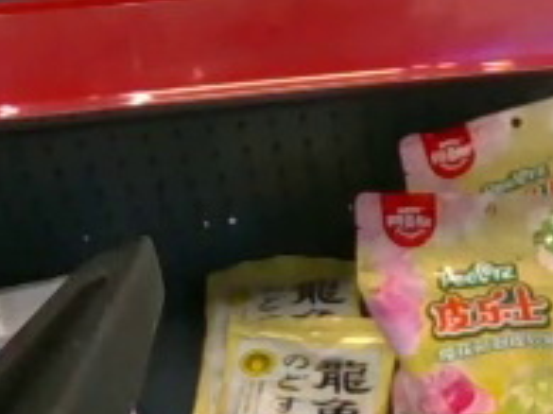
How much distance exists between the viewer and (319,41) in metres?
0.349

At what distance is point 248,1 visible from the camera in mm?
346

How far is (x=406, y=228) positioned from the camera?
598 mm

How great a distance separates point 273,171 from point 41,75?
44.8 cm

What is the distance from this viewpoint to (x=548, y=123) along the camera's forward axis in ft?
2.110

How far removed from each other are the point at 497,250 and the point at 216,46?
29.4 cm

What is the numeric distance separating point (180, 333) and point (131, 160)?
148 mm

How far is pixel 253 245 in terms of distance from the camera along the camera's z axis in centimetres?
84.4

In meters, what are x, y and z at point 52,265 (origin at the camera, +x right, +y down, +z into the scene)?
(-0.188, 0.053, 0.856)

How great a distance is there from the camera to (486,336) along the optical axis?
606 millimetres

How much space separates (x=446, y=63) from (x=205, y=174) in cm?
46.5

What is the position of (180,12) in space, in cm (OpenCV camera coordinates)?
(-3.1, -6.7, 34.9)

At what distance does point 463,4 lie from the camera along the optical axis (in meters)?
0.344

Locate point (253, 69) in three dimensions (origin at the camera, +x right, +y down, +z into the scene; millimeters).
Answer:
(-6, -49, 352)

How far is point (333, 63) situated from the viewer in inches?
13.78

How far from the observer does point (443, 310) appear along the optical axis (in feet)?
1.982

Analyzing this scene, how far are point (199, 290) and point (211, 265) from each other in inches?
1.03

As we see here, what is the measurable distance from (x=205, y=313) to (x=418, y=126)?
240mm
